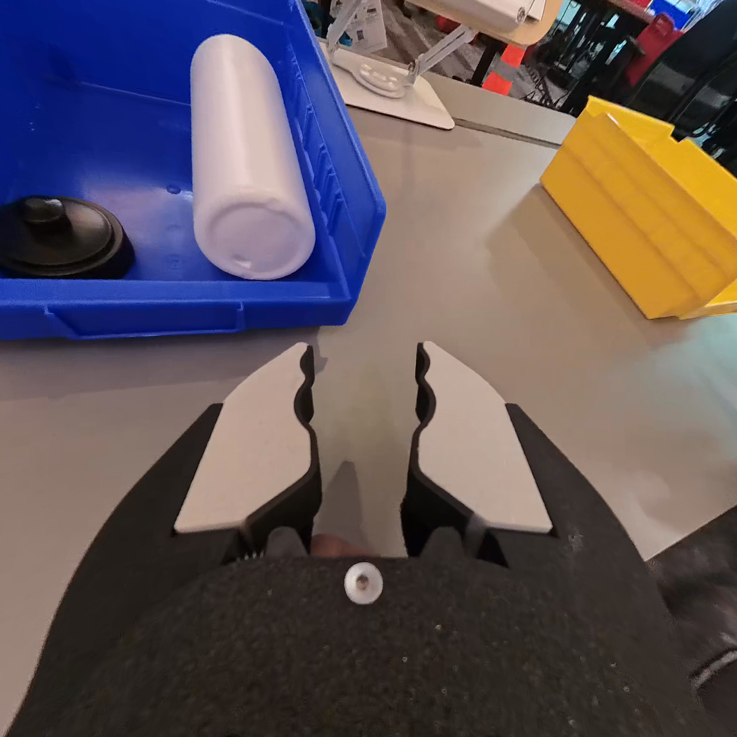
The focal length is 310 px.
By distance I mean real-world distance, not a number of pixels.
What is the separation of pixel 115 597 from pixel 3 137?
1.027 ft

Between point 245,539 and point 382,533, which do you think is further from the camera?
point 382,533

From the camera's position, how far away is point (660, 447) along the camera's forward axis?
278 mm

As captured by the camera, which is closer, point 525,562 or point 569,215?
point 525,562

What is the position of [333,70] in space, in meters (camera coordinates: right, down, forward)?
(-0.049, -0.418, 0.434)

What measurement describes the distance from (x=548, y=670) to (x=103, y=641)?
6.3 centimetres

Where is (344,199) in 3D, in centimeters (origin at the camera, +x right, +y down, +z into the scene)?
(-1.4, -9.9, 18.2)

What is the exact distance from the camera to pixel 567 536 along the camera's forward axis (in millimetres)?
59

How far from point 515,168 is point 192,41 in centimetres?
43.2

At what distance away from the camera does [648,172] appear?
348 millimetres

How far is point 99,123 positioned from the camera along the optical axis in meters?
0.256

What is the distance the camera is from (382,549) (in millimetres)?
171

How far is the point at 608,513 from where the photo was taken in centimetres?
6.3

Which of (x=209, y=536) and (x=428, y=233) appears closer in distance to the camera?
(x=209, y=536)

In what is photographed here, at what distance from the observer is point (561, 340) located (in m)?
0.308

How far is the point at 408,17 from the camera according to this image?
311.7cm

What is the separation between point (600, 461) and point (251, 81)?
38.8 centimetres
